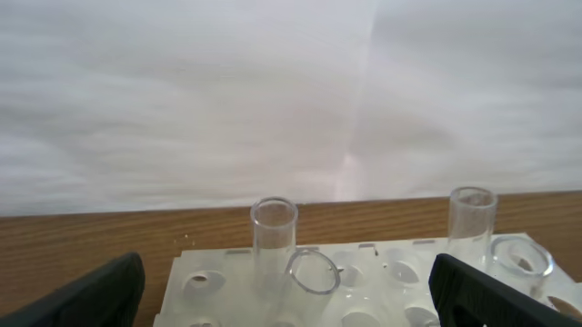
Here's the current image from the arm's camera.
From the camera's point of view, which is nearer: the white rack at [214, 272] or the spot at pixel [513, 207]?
white rack at [214, 272]

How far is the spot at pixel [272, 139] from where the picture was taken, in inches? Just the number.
10.8

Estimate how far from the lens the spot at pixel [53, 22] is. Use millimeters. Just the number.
205

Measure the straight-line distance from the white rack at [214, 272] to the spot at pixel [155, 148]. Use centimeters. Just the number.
17.1

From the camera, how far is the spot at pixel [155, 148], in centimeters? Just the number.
26.6

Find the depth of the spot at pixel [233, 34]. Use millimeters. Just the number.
223

